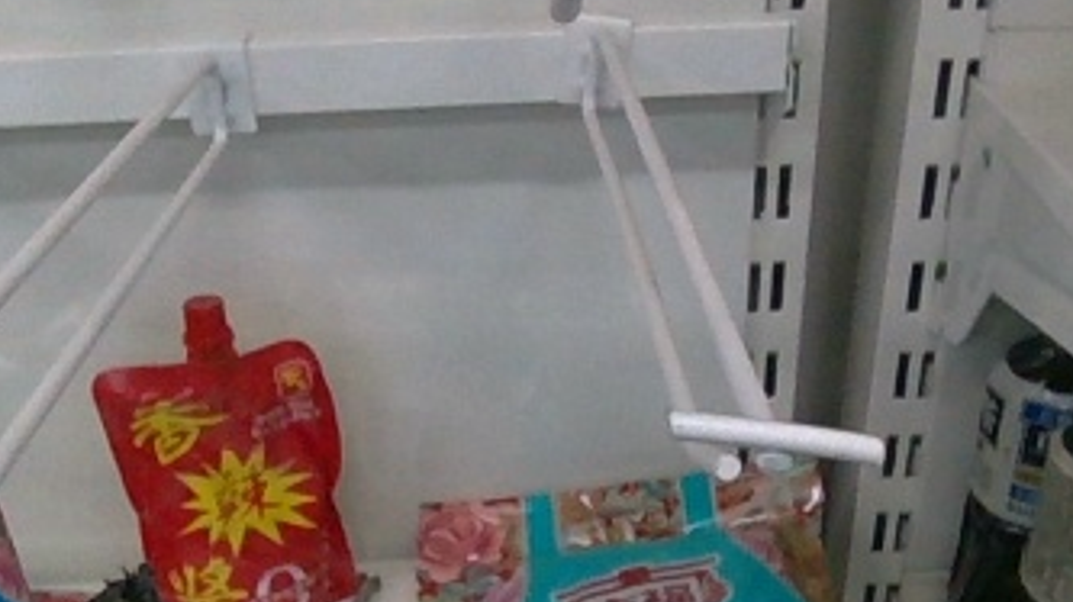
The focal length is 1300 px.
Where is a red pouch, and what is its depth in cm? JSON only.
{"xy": [220, 436], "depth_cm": 55.2}
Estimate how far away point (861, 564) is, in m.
0.693
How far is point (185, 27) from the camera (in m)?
0.503
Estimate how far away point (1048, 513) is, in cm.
53.8
